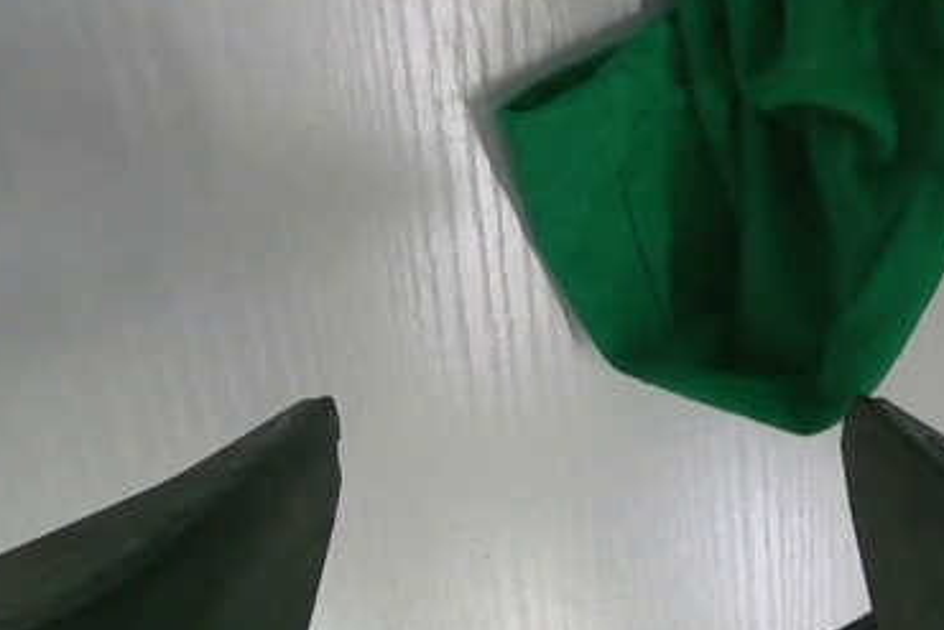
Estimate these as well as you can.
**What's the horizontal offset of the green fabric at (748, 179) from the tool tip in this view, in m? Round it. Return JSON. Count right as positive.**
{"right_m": 0.03}

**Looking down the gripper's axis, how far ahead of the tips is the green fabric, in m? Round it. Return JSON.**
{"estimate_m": 0.07}

